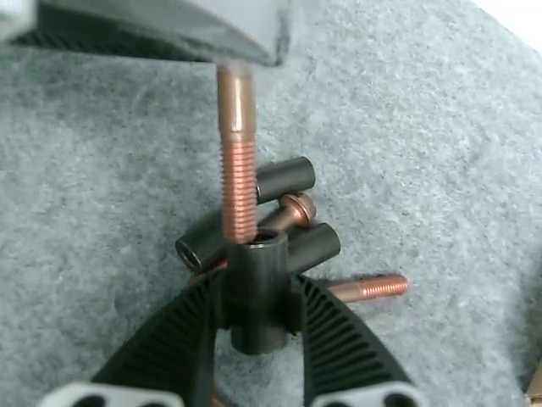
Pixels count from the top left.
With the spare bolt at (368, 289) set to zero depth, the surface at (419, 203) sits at 44 millimeters.
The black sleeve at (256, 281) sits 113 millimeters from the camera.
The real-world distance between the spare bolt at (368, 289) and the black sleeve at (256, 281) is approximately 81 millimeters.
